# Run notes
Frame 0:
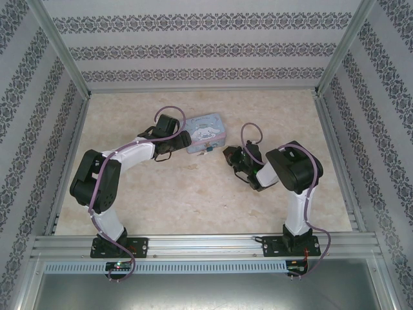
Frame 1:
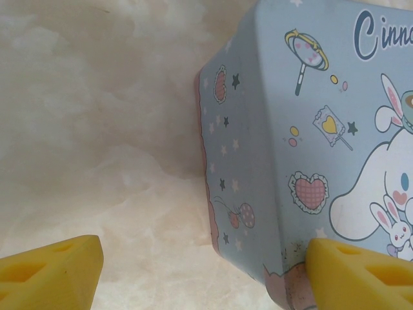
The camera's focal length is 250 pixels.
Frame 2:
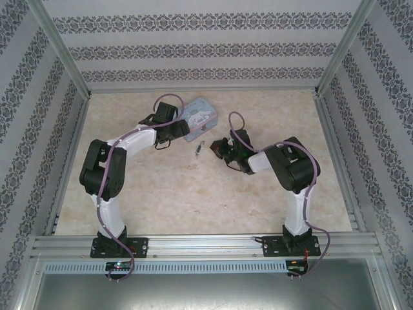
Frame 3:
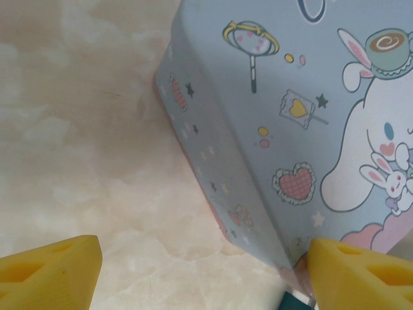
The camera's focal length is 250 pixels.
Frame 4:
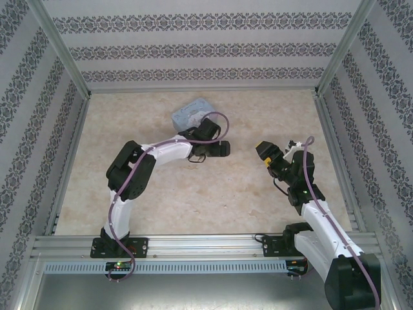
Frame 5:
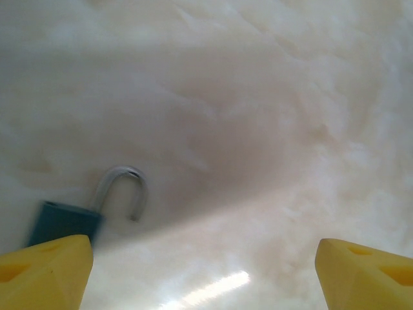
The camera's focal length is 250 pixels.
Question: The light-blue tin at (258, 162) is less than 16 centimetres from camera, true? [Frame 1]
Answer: yep

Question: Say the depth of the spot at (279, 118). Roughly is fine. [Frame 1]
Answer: about 9 centimetres

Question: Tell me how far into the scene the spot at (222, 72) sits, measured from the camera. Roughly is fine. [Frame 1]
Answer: about 13 centimetres

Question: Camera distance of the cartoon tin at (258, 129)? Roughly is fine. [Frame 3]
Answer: about 9 centimetres

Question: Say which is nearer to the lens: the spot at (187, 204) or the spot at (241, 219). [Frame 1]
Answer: the spot at (241, 219)

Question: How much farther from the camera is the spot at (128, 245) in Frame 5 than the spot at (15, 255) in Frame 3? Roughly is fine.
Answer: 4 centimetres

